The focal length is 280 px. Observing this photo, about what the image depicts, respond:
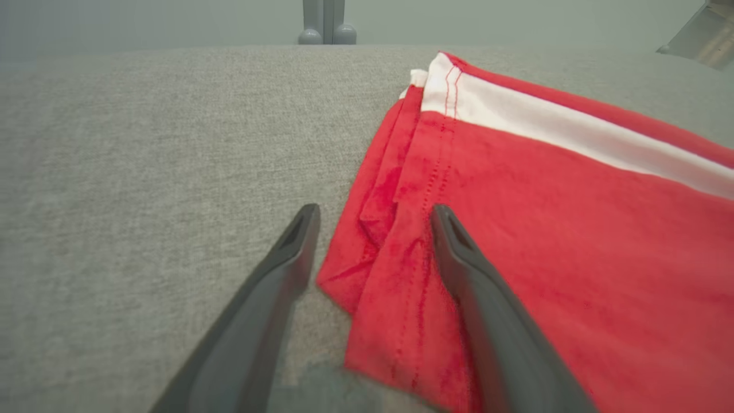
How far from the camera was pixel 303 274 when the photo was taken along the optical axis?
0.272 ft

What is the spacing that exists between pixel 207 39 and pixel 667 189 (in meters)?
0.537

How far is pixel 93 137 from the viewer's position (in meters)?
0.110

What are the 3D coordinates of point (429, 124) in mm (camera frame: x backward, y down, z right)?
(-130, -34, 29)

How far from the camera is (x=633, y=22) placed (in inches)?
24.54

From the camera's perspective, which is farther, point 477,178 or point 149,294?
point 477,178

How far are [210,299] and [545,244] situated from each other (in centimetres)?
11.2

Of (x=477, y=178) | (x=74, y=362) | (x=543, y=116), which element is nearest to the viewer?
(x=74, y=362)

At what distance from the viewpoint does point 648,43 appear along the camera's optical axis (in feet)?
2.251

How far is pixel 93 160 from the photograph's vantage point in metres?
0.103

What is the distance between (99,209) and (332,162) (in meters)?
0.084

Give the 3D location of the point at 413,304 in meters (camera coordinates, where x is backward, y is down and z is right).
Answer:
(-0.082, 0.031, 0.014)

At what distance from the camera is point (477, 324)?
0.229 feet

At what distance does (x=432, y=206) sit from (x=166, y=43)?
0.497 m

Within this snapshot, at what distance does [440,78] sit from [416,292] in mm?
112

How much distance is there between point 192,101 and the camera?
13.2cm

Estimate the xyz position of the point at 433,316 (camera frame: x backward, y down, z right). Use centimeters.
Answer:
(-8.0, 3.4, 1.9)

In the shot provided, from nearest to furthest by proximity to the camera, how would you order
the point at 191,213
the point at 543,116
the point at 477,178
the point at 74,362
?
the point at 74,362, the point at 191,213, the point at 477,178, the point at 543,116

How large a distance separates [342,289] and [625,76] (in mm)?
322

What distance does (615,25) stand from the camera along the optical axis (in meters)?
0.618

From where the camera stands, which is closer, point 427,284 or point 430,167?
point 427,284

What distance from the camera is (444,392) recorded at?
2.70 inches

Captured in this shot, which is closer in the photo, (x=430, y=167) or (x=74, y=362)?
(x=74, y=362)
